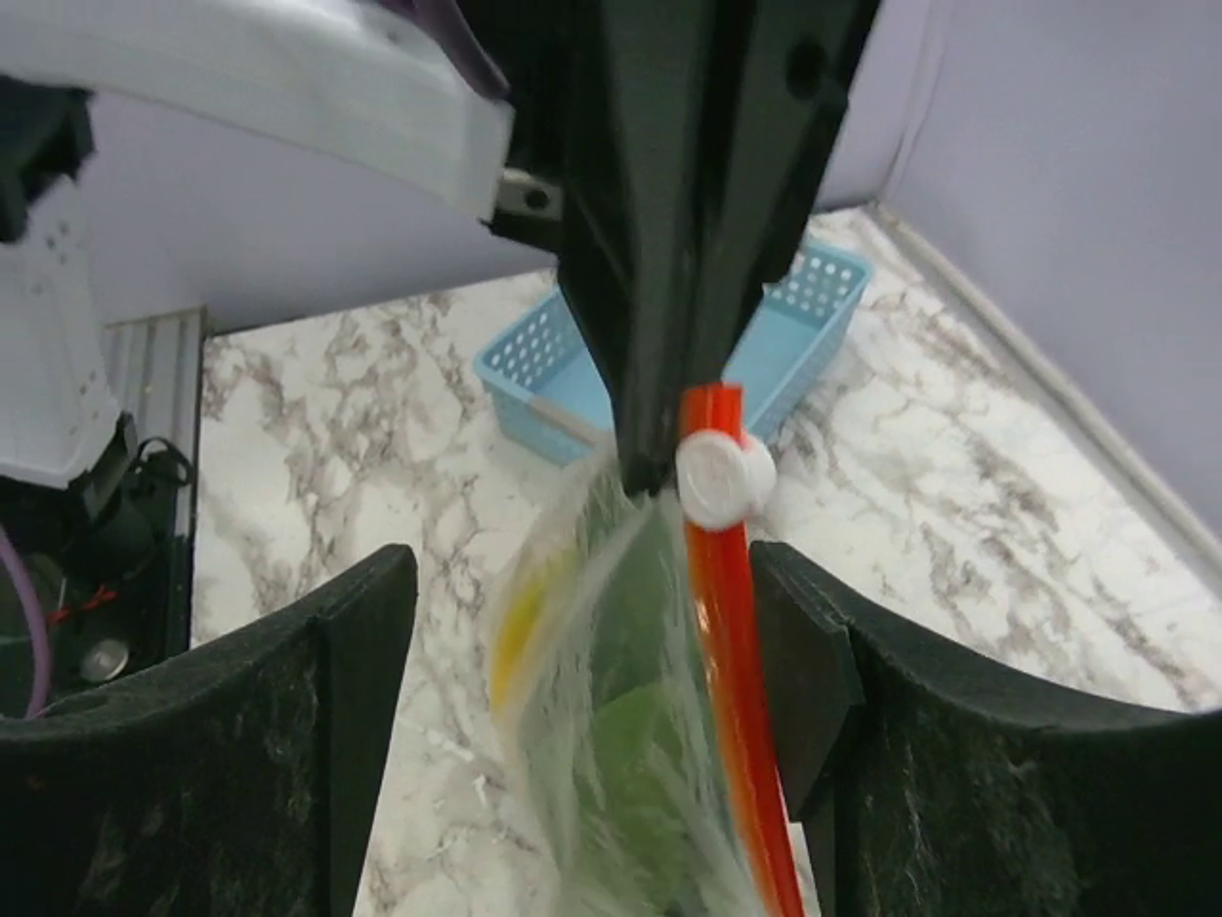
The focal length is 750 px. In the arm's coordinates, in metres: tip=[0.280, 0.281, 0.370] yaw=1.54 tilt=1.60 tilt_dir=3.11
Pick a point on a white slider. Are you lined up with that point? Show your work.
White slider: at (726, 480)
Going straight down, the gripper lands at: (590, 911)
Error right in the image ~ 0.024 m
Error up in the image ~ -0.007 m (measured in the arm's xy plane; from this camera angle, the point appears above the landing spot)
Image right, in the arm's axes = (cos(yaw), sin(yaw)) = (cos(1.54), sin(1.54)) = (0.031, 1.000)
Image up, in the arm's axes = (-sin(yaw), cos(yaw)) = (-1.000, 0.031)
Move = error right * image right + error up * image up = 0.024 * (0.031, 1.000) + (-0.007) * (-1.000, 0.031) = (0.008, 0.024) m
New position = tip + move = (0.280, 0.281) + (0.008, 0.024) = (0.288, 0.305) m
Distance to move = sqrt(0.008**2 + 0.024**2) = 0.025 m
Lined up (within 0.02 m)? 0.025 >= 0.02, so no
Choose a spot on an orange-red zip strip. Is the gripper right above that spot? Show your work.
Orange-red zip strip: at (730, 652)
Going straight down, the gripper lands at: (590, 911)
Error right in the image ~ 0.026 m
Error up in the image ~ -0.026 m (measured in the arm's xy plane; from this camera angle, the point appears above the landing spot)
Image right, in the arm's axes = (cos(yaw), sin(yaw)) = (cos(1.54), sin(1.54)) = (0.031, 1.000)
Image up, in the arm's axes = (-sin(yaw), cos(yaw)) = (-1.000, 0.031)
Move = error right * image right + error up * image up = 0.026 * (0.031, 1.000) + (-0.026) * (-1.000, 0.031) = (0.027, 0.025) m
New position = tip + move = (0.280, 0.281) + (0.027, 0.025) = (0.307, 0.306) m
Distance to move = sqrt(0.027**2 + 0.025**2) = 0.037 m
Lined up (within 0.02 m)? 0.037 >= 0.02, so no
